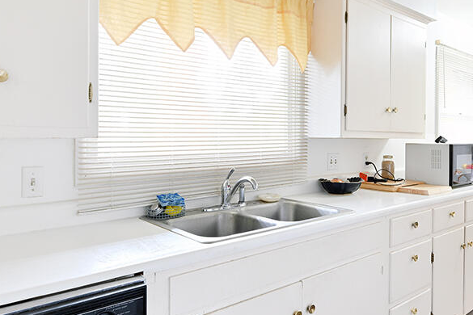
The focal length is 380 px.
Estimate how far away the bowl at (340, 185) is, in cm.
240.6
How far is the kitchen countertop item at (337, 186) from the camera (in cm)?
240.6
